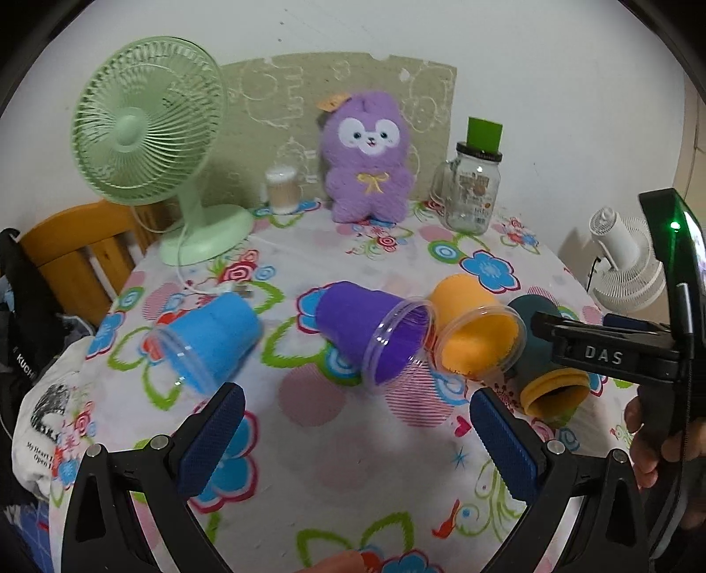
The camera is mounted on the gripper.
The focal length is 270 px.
Order the small cotton-swab jar at [282, 188] and the teal cup at [552, 388] by distance to the camera: which is closest?
It looks like the teal cup is nearer.
Is the green lid at [485, 136] or the blue cup at [208, 340] the nearer one?
I'd say the blue cup.
How long would a straight line from the purple plush toy at [366, 162] to the orange cup at [476, 330] be? Report lengths in m.
0.278 metres or so.
